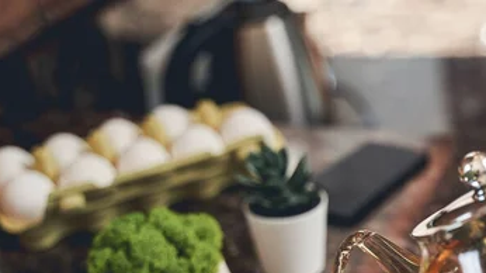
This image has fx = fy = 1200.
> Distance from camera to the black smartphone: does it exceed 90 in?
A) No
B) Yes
A
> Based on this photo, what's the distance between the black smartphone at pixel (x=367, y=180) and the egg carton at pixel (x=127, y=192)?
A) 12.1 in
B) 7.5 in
B
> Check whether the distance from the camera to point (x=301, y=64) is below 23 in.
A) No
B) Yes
A
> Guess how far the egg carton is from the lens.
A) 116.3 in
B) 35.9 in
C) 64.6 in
B
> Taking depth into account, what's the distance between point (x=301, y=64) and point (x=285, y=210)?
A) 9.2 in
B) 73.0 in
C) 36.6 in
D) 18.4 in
D
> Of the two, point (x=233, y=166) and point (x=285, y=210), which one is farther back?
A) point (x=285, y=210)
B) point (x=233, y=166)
B
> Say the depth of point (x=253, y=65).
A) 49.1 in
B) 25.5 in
A
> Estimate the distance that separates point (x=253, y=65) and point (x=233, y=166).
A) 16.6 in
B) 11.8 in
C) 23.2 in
B
